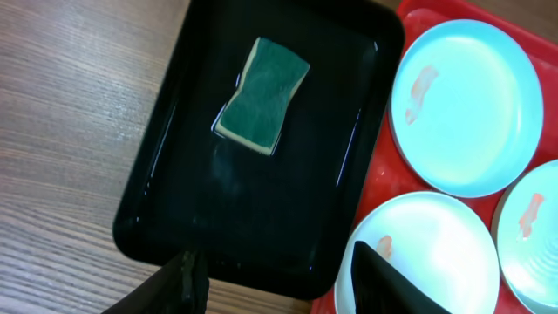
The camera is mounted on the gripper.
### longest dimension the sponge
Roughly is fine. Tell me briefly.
Probably 0.09 meters.

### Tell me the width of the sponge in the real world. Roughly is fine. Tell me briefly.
Approximately 0.05 meters.

